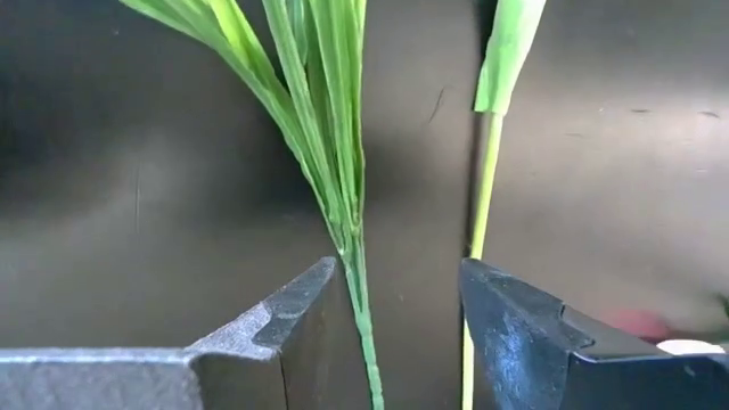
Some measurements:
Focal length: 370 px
How far into the scene is point column 532, row 169, counting from the camera?
15.5 centimetres

Which one's nearer, point column 392, row 293 or point column 68, row 23?
point column 68, row 23

distance from camera to point column 597, row 65?
14.7 centimetres

Camera-to-point column 263, row 79 range?
11.7 centimetres

